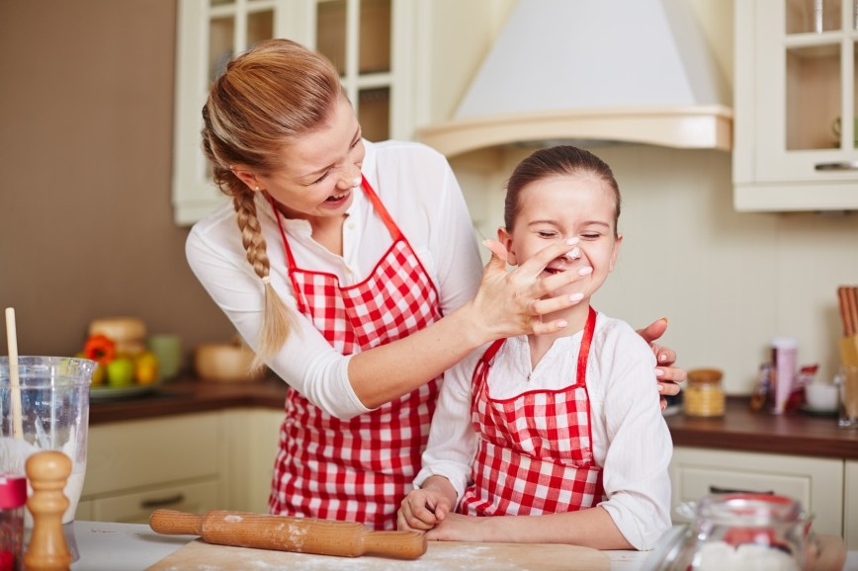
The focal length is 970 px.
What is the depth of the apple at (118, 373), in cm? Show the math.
Edges: (120, 356), (120, 387)
True size ~ 8.5 cm
Size in the image = 387 - 356 = 31 px
Distance = focal length * true size / size in the image = 970 * 8.5 / 31 = 266.0 cm
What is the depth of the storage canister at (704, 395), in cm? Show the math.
Edges: (704, 367), (704, 417)
True size ~ 12.3 cm
Size in the image = 417 - 367 = 50 px
Distance = focal length * true size / size in the image = 970 * 12.3 / 50 = 238.6 cm
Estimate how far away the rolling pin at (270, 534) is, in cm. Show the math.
Edges: (148, 522), (427, 546)
True size ~ 30.4 cm
Size in the image = sqrt((427 - 148)**2 + (546 - 522)**2) = 280 px
Distance = focal length * true size / size in the image = 970 * 30.4 / 280 = 105.3 cm
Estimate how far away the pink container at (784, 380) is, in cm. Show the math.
Edges: (782, 337), (782, 413)
True size ~ 19.7 cm
Size in the image = 413 - 337 = 76 px
Distance = focal length * true size / size in the image = 970 * 19.7 / 76 = 251.4 cm
